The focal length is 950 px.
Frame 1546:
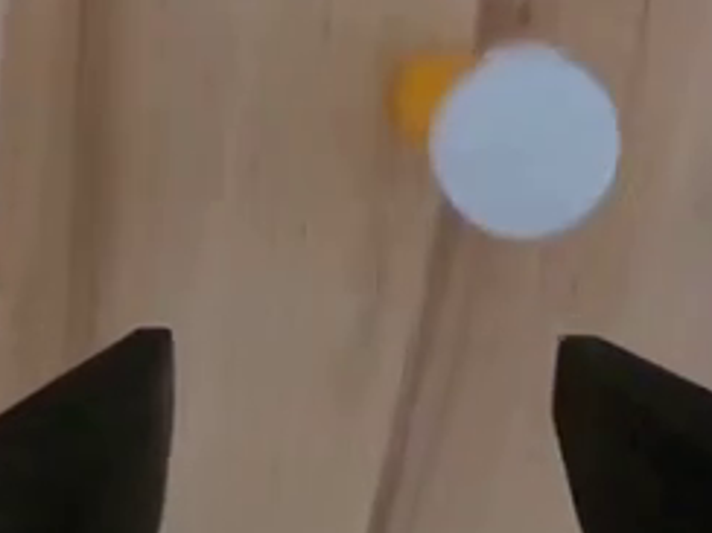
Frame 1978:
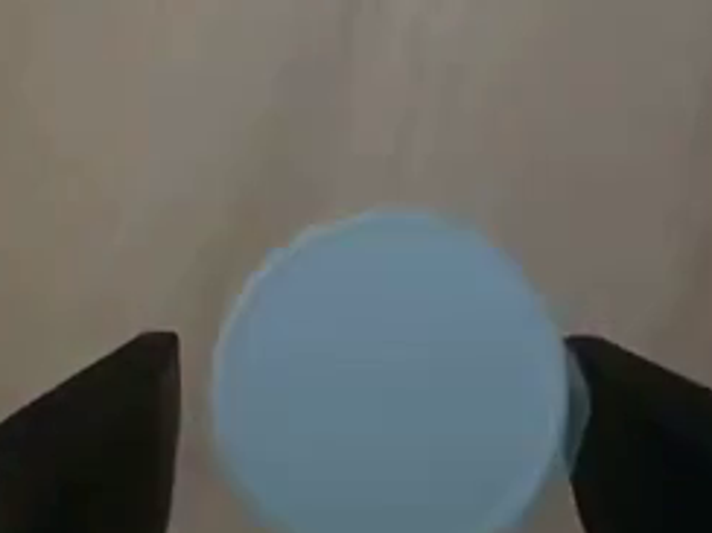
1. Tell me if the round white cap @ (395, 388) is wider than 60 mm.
Nope
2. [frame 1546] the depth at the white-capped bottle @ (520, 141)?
Estimated at 135 mm.
